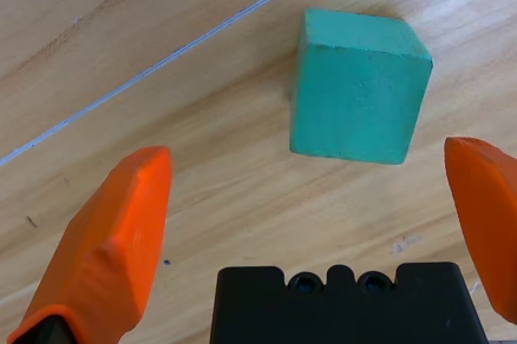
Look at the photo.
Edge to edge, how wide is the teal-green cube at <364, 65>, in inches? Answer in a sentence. The width across the teal-green cube at <364, 65> works out to 1.6 in.
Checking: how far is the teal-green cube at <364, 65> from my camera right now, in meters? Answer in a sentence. From the lens, the teal-green cube at <364, 65> is about 0.144 m away.
